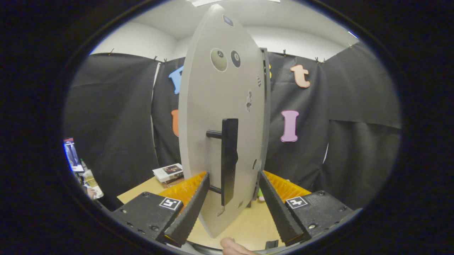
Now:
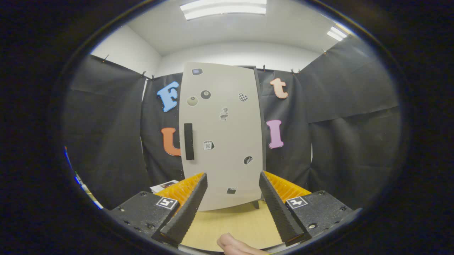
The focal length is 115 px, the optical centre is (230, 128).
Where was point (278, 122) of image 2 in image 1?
[296, 113]
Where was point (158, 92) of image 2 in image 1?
[170, 75]
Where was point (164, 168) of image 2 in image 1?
[171, 149]
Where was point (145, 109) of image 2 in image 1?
[156, 92]
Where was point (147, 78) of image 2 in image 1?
[159, 62]
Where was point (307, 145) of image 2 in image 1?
[322, 144]
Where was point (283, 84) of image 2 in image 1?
[306, 72]
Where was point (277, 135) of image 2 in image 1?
[292, 127]
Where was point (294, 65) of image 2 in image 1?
[319, 53]
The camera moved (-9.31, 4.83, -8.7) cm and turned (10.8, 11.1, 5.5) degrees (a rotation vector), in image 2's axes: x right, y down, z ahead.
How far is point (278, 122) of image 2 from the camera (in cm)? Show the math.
Same point in image 1: (296, 113)
Lens distortion: too large to triangulate
Depth by eye: about 102.6 cm
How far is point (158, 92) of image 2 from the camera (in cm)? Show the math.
Same point in image 1: (170, 75)
Lens distortion: too large to triangulate
Depth by eye: about 105.0 cm
